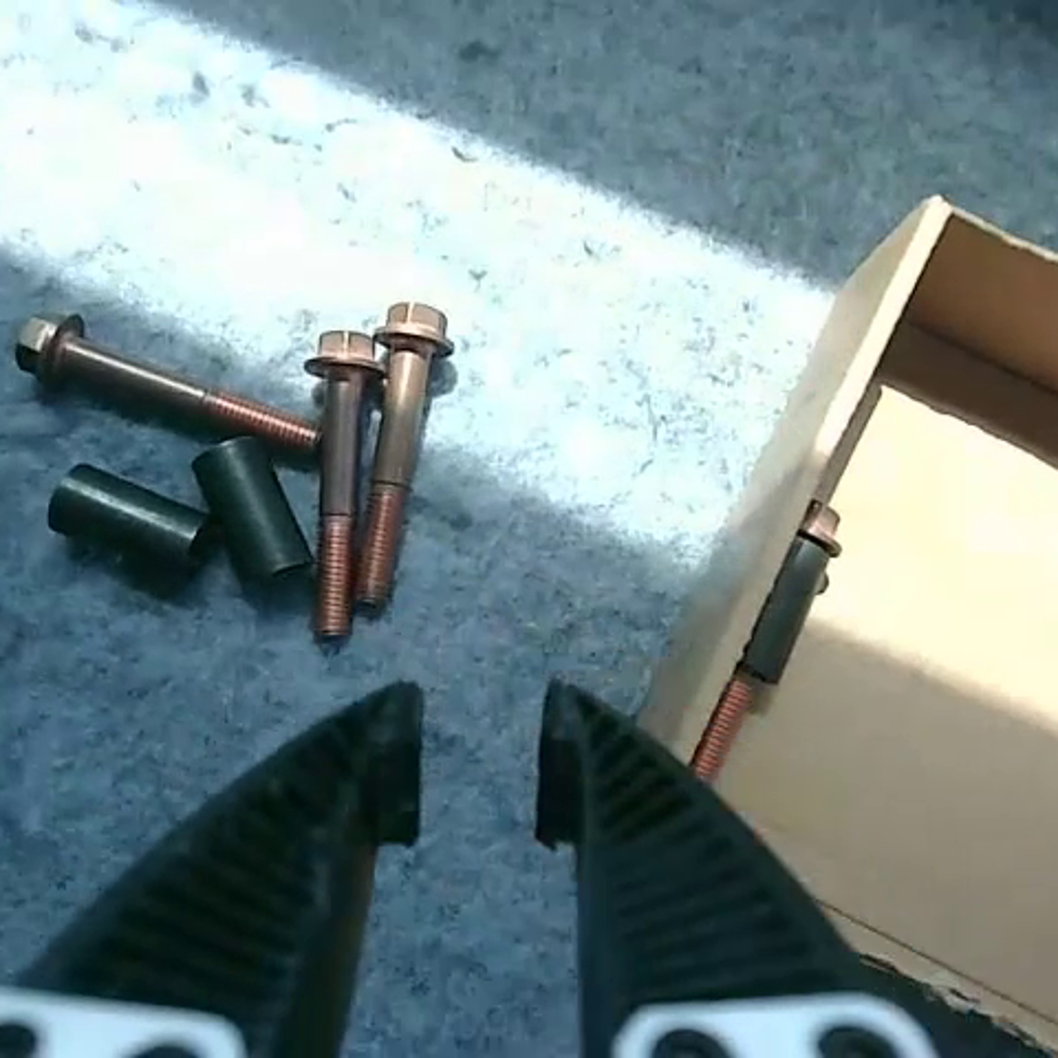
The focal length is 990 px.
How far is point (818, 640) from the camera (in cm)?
24.9
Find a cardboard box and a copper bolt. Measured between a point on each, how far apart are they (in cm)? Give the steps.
Cardboard box: pixel (959, 754), depth ≈ 24.7 cm
Copper bolt: pixel (54, 351), depth ≈ 23.7 cm
Offset in the image plane ≈ 24.1 cm
Depth offset = 24.7 - 23.7 = 1.0 cm
Straight-line distance = sqrt(offset in the image plane^2 + depth offset^2) = sqrt(24.1^2 + 1.0^2) = 24.1 cm
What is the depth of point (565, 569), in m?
0.249
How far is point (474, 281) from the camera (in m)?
0.261
